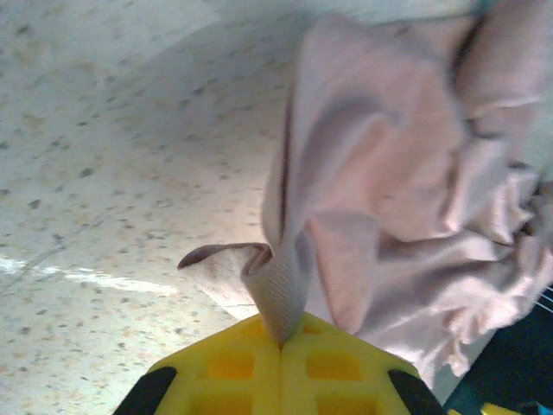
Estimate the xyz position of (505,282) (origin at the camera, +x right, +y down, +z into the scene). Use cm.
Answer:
(22.4, 7.4, 32.7)

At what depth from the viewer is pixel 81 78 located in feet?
0.338

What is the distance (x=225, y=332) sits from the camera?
7.7 cm

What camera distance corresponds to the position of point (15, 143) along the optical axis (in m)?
0.101

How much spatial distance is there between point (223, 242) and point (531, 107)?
0.668ft

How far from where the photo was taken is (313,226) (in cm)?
18.7

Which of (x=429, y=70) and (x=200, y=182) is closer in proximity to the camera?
(x=200, y=182)

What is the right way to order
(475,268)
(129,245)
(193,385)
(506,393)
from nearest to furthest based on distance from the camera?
(193,385)
(129,245)
(475,268)
(506,393)

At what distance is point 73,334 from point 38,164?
0.245ft

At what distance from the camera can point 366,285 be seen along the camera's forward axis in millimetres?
221

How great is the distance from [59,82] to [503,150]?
0.758ft

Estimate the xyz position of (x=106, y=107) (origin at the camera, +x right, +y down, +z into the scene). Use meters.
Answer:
(-0.056, -0.033, 0.110)

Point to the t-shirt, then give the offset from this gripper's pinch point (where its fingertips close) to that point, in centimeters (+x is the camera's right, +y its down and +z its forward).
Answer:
[281, 303], offset (0.0, -1.2, -1.6)

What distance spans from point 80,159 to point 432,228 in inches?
7.81

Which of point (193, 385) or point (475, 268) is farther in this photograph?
point (475, 268)

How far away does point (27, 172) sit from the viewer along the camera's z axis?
0.106 meters

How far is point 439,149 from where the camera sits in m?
0.198

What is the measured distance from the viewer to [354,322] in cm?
23.2
